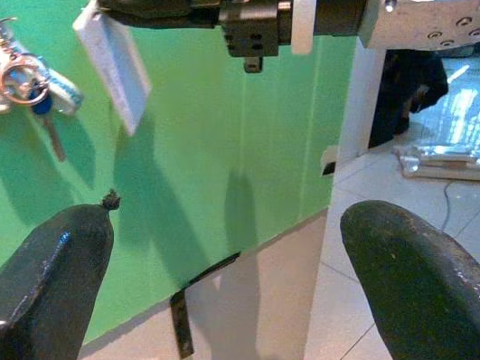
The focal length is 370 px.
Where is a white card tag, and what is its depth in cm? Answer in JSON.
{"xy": [108, 41], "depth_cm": 21.5}
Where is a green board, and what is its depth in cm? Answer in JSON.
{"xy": [218, 172], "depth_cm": 36.5}
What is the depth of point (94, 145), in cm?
26.4
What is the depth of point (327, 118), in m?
0.464
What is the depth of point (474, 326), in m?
0.062
